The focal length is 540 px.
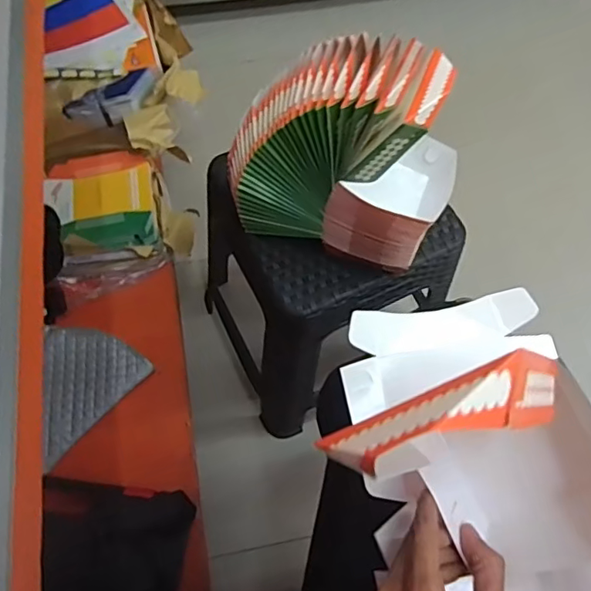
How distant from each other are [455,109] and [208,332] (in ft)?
4.01

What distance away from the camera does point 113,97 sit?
93.2cm

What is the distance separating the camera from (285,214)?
2.097 ft

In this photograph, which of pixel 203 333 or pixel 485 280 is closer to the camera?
pixel 203 333

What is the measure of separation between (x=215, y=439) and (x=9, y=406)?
32.70 inches

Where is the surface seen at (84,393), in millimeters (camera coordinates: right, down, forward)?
(-338, 156, 873)

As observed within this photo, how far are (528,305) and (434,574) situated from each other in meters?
0.22

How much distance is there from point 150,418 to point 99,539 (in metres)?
0.20

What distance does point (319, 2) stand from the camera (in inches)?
58.71

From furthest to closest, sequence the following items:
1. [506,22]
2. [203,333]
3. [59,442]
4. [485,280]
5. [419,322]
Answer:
1. [485,280]
2. [506,22]
3. [203,333]
4. [59,442]
5. [419,322]

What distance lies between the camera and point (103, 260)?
92.7 centimetres

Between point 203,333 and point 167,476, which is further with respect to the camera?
point 203,333

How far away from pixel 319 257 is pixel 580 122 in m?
1.49

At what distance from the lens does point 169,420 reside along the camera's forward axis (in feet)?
2.86

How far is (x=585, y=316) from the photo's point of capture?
6.297 ft

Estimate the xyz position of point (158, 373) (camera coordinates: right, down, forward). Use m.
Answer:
(-0.224, 0.127, 0.892)

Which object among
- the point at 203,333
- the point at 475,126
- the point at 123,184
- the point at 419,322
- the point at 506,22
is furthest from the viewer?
the point at 475,126

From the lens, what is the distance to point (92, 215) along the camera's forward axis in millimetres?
908

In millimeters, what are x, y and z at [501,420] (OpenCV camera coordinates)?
(85, 52, 224)

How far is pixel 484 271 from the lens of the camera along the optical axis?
203.1 centimetres

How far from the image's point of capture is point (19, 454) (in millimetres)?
224

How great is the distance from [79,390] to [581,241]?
1685 millimetres

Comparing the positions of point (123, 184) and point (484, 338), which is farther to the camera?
point (123, 184)
